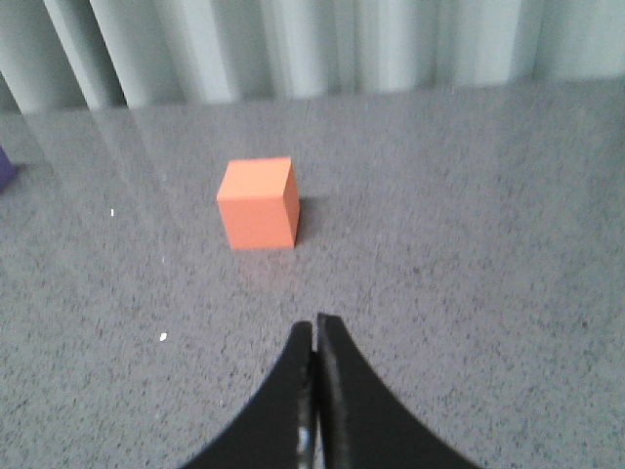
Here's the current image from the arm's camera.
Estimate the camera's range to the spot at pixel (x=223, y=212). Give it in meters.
The spot at pixel (x=223, y=212) sits about 0.423 meters away.
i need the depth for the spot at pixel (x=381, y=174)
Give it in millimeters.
The spot at pixel (x=381, y=174) sits about 520 millimeters away.
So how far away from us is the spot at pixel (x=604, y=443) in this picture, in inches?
Approximately 11.3 inches.
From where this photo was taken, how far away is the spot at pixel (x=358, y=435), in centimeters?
Depth: 6.8 centimeters.
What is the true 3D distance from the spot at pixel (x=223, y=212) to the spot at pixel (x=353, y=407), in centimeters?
Somewhere around 35.9 centimeters.
